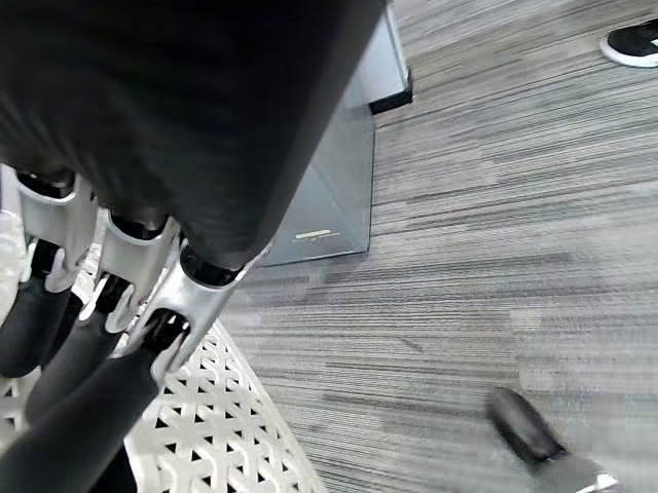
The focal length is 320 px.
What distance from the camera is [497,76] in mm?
910

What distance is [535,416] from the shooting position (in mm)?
573

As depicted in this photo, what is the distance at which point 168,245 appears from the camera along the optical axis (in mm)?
97

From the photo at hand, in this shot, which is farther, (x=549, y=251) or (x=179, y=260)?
(x=549, y=251)

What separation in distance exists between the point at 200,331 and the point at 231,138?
61 mm

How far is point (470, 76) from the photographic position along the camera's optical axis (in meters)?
0.936

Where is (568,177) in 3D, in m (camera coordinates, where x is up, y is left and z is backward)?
(0.193, -0.574, -0.736)

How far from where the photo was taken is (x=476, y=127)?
0.877 m

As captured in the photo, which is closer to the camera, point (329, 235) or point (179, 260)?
point (179, 260)

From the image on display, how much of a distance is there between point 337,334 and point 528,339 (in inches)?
15.90

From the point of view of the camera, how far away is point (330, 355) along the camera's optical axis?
808 millimetres

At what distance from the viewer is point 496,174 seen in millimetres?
810

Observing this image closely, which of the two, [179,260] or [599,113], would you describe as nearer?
[179,260]

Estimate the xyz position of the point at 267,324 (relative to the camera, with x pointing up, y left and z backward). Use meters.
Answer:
(-0.182, 0.135, -0.957)

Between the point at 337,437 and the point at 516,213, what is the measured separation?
2.121 ft

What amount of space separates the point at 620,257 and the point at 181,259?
829mm

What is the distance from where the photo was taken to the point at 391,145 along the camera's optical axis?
0.969 m
